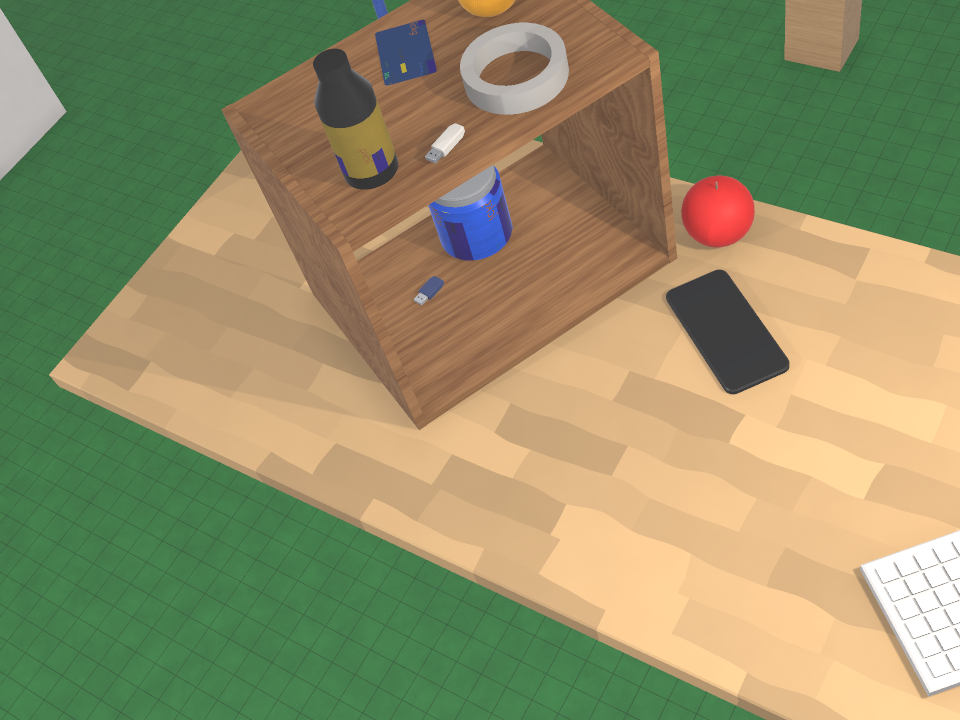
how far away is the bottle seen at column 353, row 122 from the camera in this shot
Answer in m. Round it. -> 1.0 m
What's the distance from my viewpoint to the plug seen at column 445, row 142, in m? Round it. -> 1.1 m
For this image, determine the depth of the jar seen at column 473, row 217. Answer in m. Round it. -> 1.3 m
